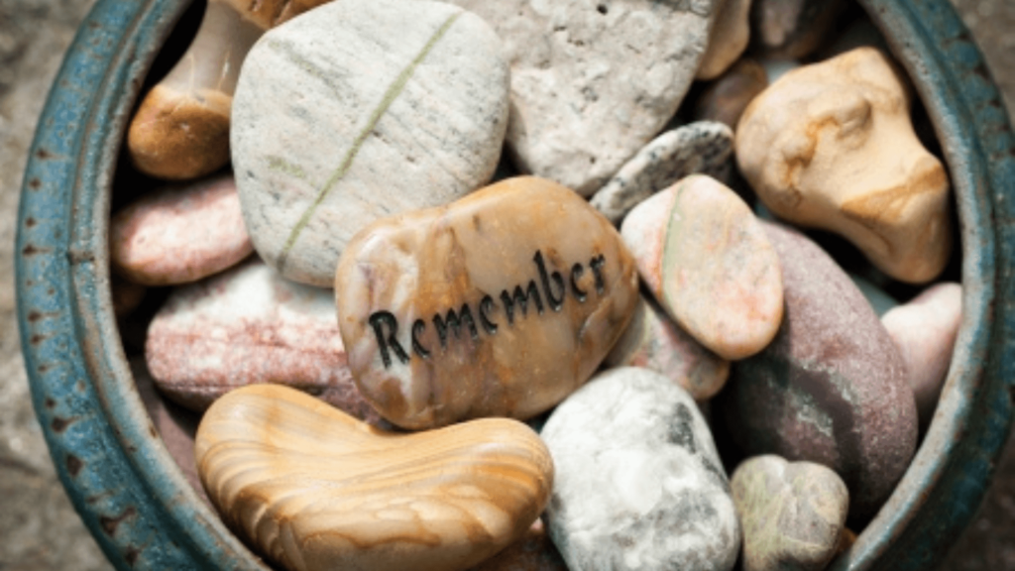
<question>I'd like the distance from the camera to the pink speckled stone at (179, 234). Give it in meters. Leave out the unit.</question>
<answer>0.295</answer>
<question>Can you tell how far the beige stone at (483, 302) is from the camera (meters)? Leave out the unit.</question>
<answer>0.279</answer>
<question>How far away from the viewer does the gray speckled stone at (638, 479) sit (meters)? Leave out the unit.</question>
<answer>0.273</answer>
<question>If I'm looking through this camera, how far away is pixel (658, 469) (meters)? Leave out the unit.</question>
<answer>0.274</answer>
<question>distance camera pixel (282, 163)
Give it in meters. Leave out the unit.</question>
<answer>0.286</answer>
